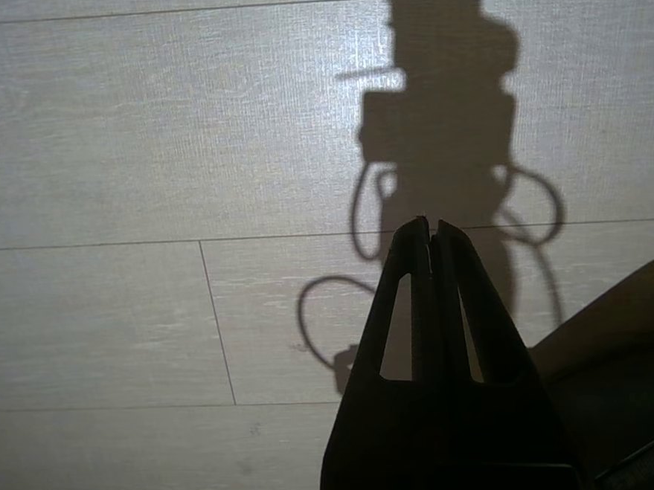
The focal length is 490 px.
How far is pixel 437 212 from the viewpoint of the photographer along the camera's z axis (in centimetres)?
44.1

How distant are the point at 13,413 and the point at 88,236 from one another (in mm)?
267

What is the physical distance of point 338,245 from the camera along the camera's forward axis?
1.527 ft

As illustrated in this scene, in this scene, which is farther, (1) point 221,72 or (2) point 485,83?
(1) point 221,72

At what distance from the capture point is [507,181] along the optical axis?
0.422 metres

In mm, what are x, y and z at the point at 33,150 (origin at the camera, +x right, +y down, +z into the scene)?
(-264, -86, 475)

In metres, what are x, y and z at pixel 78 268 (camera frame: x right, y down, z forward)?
(-0.246, 0.024, 0.515)

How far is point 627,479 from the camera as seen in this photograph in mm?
278

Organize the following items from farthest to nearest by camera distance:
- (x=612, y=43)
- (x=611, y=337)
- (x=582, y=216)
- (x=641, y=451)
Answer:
(x=611, y=337) → (x=582, y=216) → (x=612, y=43) → (x=641, y=451)

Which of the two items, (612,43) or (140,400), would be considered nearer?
(612,43)

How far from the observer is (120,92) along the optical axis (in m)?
0.443

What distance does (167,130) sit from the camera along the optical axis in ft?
1.473

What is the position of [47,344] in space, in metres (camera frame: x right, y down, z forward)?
(-0.300, 0.109, 0.557)

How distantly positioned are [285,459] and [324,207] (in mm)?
317

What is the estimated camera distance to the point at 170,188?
1.537 feet

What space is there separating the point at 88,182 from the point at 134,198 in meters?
0.043

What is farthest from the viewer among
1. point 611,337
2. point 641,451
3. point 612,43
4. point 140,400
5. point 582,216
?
point 140,400

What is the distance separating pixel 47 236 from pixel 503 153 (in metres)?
0.443

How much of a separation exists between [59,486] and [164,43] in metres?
0.558

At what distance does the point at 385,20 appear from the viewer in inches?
15.37

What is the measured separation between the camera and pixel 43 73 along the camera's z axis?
448 millimetres

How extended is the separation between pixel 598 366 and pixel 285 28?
434 mm

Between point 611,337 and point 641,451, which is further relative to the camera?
point 611,337
